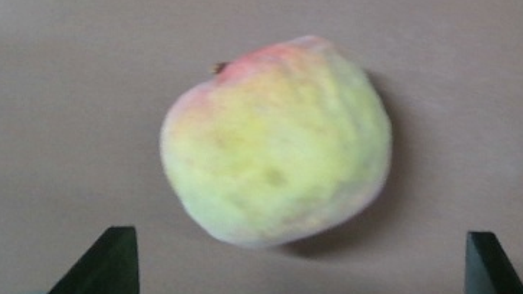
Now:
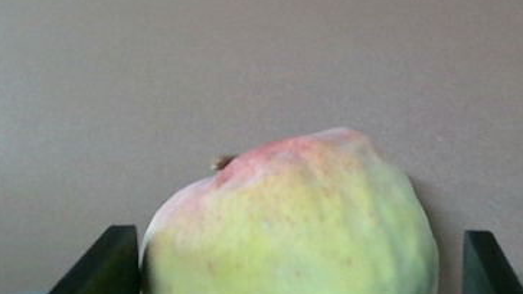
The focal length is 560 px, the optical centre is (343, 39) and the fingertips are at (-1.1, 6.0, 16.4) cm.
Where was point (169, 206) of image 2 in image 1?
[181, 103]
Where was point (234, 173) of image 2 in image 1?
[230, 75]
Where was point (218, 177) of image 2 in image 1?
[218, 79]
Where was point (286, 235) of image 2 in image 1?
[274, 115]
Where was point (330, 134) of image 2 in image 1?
[302, 40]
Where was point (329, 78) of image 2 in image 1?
out of view
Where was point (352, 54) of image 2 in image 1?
out of view
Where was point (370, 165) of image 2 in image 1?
[334, 61]
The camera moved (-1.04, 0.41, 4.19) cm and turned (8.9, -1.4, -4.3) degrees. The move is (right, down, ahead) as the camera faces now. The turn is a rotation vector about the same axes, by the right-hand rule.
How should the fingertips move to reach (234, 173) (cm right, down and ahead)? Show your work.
Match in image 1: (230, 75)
Lens distortion: small
With the camera's turn undone = (230, 75) rotated by (-8.9, 1.4, 4.3) degrees = (236, 155)
Parallax in y = 155 - 173 = -18 px
Pixels from centre = 155 - 39 = 116 px
Depth = (focal length * move down - pixels from centre * move ahead) / parallax = (560 * 0.41 - 116 * 4.19) / (-18) = (229.6 - 486.04) / (-18) = -256.44 / (-18) = 14.2 cm
Right of the camera = (x - centre x) * depth / focal length = (234 - 343) * 14.2 / 560 = -2.8 cm
Down from the camera = (y - centre y) * depth / focal length = (173 - 39) * 14.2 / 560 = 3.4 cm
Offset = (right, down, depth) - fingertips = (-2.8, 3.4, 14.2) - (-1.1, 6.0, 16.4) = (-1.7, -2.6, -2.2) cm
Would closing now pinch that exact spot? no
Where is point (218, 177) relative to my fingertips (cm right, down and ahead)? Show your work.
Match in image 1: (218, 79)
Lens distortion: small, but the parallax is too slight for a reliable depth
Depth ≈ 14.9 cm
Right of the camera = (x - centre x) * depth / focal length = (218 - 343) * 14.9 / 560 = -3.3 cm
Down from the camera = (y - centre y) * depth / focal length = (177 - 39) * 14.9 / 560 = 3.7 cm
Offset = (right, down, depth) - fingertips = (-3.3, 3.7, 14.9) - (-1.1, 6.0, 16.4) = (-2.2, -2.3, -1.5) cm
Would closing now pinch that exact spot? no
